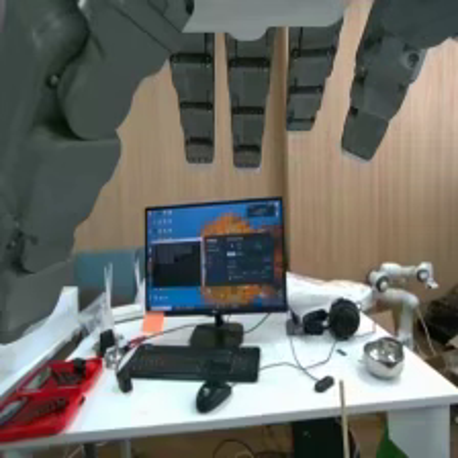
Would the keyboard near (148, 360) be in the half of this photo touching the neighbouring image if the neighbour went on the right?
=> no
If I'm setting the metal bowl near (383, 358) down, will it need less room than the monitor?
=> yes
